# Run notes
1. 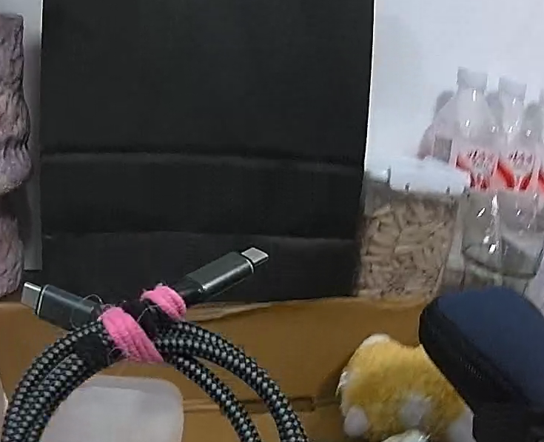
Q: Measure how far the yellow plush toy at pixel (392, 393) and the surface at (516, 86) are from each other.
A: Approximately 43.7 cm
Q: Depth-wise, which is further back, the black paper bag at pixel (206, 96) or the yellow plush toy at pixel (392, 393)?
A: The black paper bag
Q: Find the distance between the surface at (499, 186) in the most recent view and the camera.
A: Approximately 56.5 cm
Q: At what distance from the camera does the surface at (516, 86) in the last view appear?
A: Approximately 57.1 cm
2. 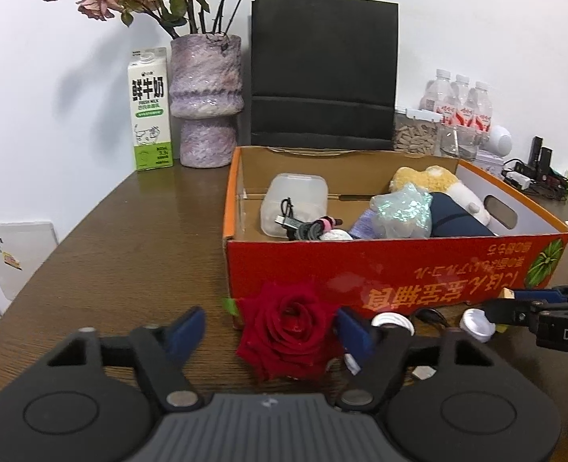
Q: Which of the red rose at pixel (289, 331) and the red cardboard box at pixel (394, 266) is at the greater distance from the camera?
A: The red cardboard box
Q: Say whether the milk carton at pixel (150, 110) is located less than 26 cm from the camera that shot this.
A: No
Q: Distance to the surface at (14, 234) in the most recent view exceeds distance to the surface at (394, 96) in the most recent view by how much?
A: Approximately 17.9 cm
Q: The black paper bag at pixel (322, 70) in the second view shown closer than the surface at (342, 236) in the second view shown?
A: No
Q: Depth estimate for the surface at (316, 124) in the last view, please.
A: Approximately 49.8 cm
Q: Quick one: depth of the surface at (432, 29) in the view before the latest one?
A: Approximately 56.2 cm
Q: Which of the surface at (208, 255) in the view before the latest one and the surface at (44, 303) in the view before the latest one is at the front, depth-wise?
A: The surface at (44, 303) in the view before the latest one
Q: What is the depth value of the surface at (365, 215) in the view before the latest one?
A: Approximately 48.0 cm
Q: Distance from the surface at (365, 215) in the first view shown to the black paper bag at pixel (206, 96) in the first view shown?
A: Approximately 17.0 cm
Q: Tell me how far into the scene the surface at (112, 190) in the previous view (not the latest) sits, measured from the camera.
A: Approximately 41.4 cm
